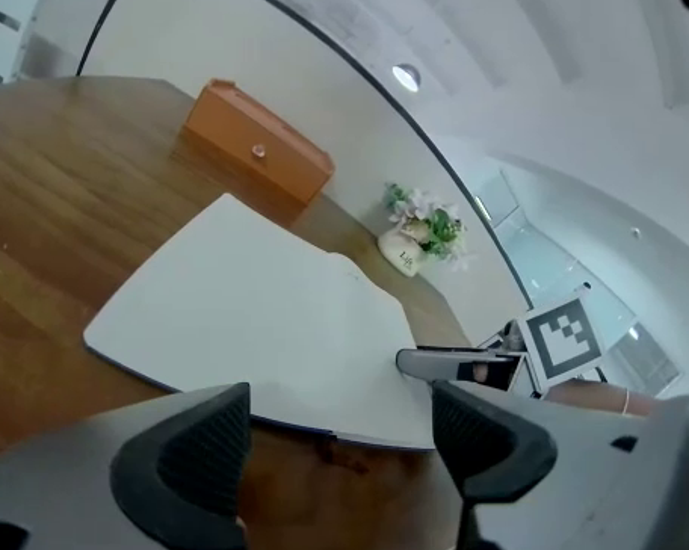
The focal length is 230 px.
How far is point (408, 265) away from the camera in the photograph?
0.52 meters

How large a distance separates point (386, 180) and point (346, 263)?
1.070 feet

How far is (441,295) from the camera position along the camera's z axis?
73.1 centimetres

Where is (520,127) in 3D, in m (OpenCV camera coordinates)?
(2.187, -1.830, 2.093)

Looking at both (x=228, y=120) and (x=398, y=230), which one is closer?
(x=228, y=120)

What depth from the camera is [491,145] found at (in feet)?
7.95

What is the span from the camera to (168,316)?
0.353 feet

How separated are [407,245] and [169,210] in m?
0.45

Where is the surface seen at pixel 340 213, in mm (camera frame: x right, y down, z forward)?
(-8, -138, 499)

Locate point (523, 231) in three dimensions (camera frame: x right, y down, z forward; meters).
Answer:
(3.261, -0.782, 3.474)

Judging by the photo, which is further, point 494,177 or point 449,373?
point 494,177

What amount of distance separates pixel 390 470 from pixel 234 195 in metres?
0.31

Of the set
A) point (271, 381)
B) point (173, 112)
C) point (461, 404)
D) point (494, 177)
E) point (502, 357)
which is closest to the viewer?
point (461, 404)

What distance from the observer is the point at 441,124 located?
11.962 feet

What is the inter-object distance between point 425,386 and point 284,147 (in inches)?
15.02

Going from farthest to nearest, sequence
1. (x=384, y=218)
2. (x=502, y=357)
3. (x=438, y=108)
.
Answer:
(x=438, y=108) > (x=384, y=218) > (x=502, y=357)

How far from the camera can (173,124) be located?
0.784ft

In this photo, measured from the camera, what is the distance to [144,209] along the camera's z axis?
13.7cm

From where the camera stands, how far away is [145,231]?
0.13m

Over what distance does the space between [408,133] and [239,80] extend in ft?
1.24

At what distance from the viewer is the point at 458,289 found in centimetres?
75.9

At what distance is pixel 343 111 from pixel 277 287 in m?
0.43

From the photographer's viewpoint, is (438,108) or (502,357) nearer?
(502,357)
